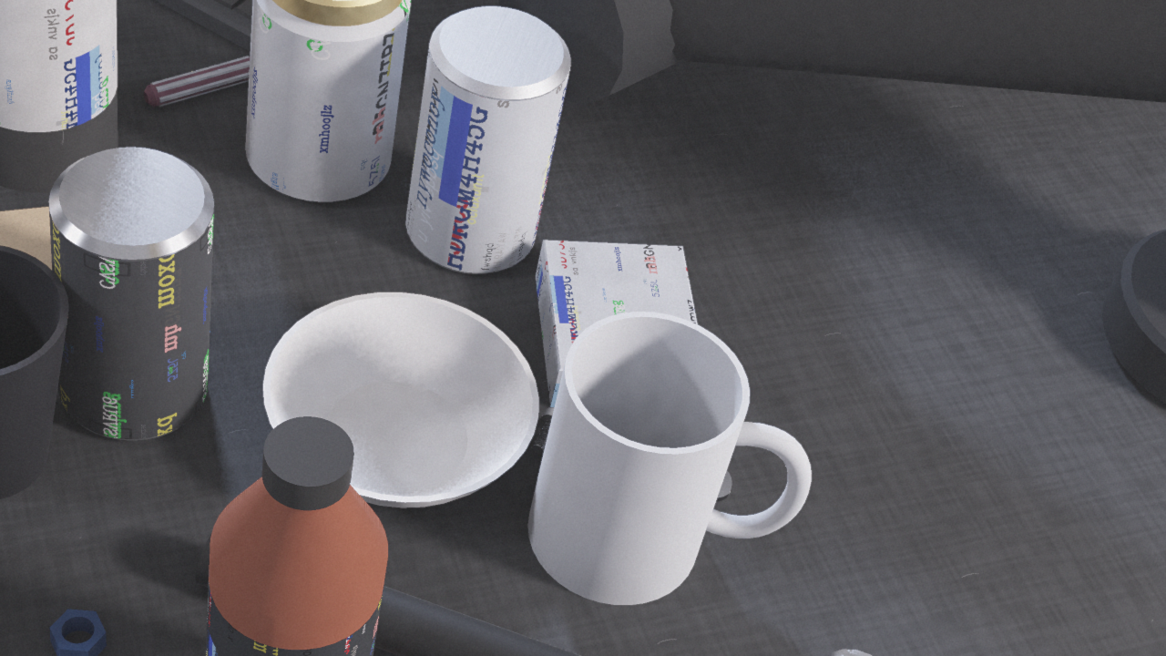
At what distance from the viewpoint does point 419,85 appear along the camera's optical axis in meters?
1.05

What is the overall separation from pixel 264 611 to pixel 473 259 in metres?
0.32

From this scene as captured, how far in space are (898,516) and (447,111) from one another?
281 millimetres

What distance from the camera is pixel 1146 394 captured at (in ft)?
3.22

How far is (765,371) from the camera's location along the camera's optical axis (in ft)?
3.12

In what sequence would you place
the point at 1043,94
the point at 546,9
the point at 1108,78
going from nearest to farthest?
the point at 1108,78
the point at 546,9
the point at 1043,94

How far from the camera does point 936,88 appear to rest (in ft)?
3.70

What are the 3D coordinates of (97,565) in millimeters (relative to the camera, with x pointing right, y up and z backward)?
(-203, -100, -810)

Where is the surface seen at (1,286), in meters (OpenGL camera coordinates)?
(-0.244, 0.017, -0.809)

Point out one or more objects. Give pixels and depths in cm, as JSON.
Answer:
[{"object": "nut", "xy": [76, 624], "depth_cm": 78.4}, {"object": "bowl", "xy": [408, 394], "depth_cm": 89.7}]

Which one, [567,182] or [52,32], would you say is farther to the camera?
[567,182]

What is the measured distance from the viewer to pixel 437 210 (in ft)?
3.06

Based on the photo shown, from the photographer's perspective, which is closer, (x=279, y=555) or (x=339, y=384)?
(x=279, y=555)

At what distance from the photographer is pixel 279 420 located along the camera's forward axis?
841 millimetres

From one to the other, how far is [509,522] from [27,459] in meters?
0.21

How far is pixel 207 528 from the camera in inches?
32.76

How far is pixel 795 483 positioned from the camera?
0.81 m

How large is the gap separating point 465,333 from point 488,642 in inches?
6.65
